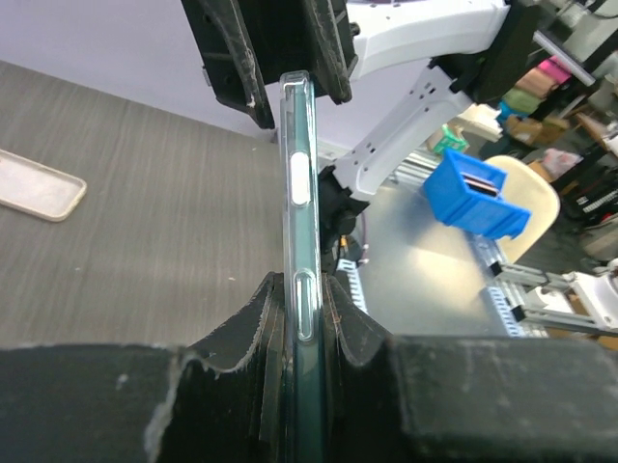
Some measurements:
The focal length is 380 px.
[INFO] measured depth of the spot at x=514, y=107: 3.999 m.
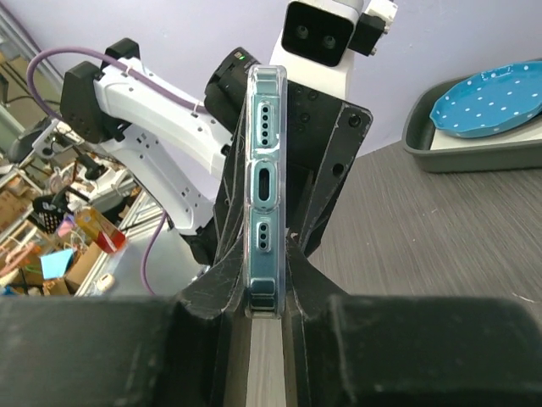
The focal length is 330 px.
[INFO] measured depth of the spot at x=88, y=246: 2.748 m.
